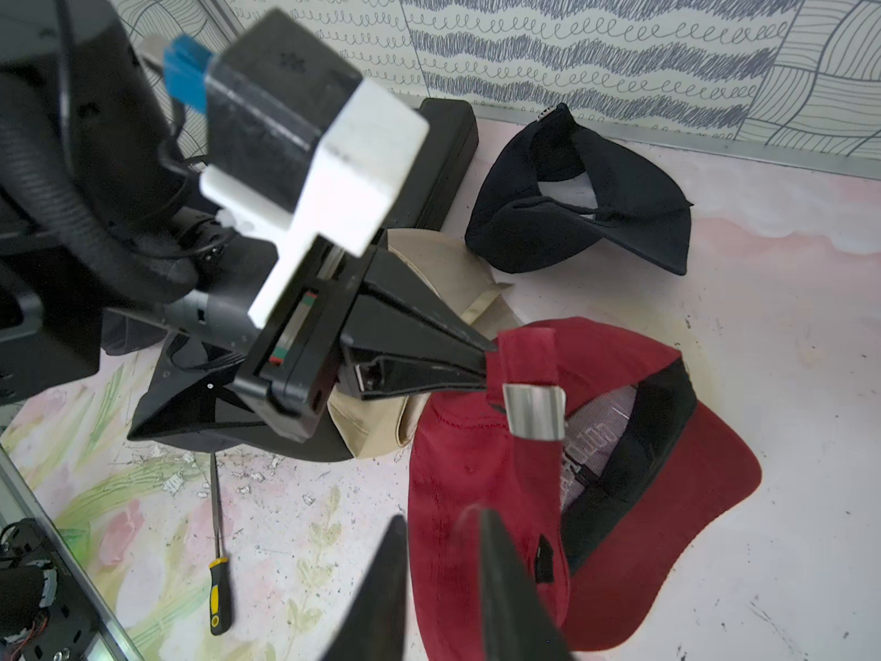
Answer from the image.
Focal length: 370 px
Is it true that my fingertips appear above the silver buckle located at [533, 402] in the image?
No.
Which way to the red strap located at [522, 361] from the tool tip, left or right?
Right.
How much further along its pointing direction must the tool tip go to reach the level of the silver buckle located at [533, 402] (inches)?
Roughly 1.3 in.
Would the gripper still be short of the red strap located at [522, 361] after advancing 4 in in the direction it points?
no
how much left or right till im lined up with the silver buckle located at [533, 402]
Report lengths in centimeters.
About 3.0 cm right.
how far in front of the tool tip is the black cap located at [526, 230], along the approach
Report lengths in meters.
Estimated 0.256 m.
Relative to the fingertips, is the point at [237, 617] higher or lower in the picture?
The point at [237, 617] is lower in the picture.
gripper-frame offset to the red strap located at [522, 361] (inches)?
Shift 1.0 in right, 1.0 in up and 1.6 in forward.
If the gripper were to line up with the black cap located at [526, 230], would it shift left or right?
Going by the photo, right.
